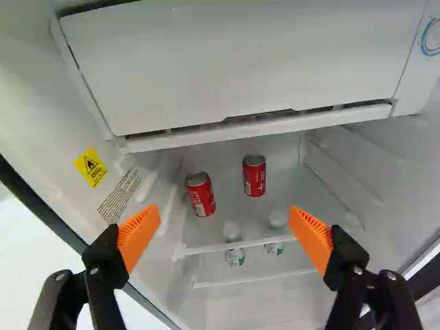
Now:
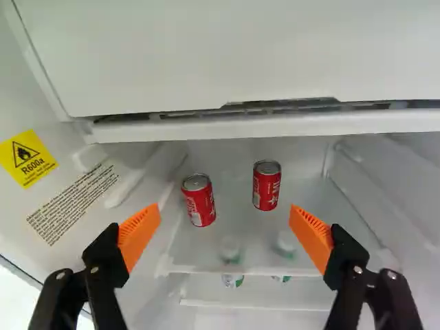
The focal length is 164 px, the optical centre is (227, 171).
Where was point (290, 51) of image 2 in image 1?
[262, 84]
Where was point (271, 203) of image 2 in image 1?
[260, 189]
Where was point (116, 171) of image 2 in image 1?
[139, 174]
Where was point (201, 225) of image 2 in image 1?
[205, 215]
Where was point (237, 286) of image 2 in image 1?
[240, 264]
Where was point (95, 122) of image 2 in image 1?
[126, 138]
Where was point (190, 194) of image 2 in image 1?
[194, 188]
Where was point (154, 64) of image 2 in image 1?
[178, 98]
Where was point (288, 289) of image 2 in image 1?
[282, 258]
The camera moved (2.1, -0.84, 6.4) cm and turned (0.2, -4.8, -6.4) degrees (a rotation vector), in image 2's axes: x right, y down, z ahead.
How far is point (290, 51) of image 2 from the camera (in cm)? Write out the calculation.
Same point in image 1: (262, 84)
Lens distortion: small
With the camera's turn undone = (262, 84) rotated by (-0.2, 4.8, 6.4) degrees = (286, 88)
Disparity in y = 88 − 51 = 37 px
Pixels from centre = 88 − 171 = -83 px
Depth = (focal length × move down − pixels from centre × move ahead) ÷ disparity = (164 × (-0.84) − (-83) × 6.4) ÷ 37 = (-137.76 − (-531.2)) ÷ 37 = 393.44 ÷ 37 = 10.6 cm
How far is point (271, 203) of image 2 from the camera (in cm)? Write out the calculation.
Same point in image 1: (260, 189)
Lens distortion: small
With the camera's turn undone = (260, 189) rotated by (-0.2, 4.8, 6.4) degrees = (272, 194)
Disparity in y = 194 − 203 = -9 px, too small to triangulate
Estimated depth ≈ 34.9 cm
